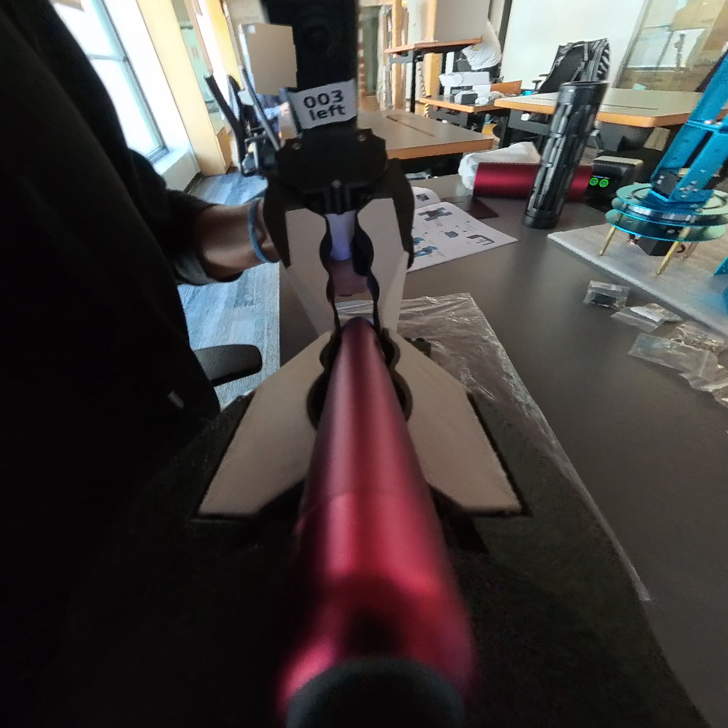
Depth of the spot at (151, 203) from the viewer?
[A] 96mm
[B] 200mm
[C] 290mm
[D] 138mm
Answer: [C] 290mm
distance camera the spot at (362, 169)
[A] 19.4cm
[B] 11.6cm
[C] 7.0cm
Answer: [A] 19.4cm
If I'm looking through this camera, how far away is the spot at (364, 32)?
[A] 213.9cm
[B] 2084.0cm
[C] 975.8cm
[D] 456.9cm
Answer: [D] 456.9cm
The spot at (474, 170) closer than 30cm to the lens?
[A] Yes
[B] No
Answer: [B] No
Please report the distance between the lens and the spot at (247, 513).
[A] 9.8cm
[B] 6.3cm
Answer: [B] 6.3cm
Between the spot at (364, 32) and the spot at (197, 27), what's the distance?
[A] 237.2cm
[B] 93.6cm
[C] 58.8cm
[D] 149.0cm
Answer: [A] 237.2cm
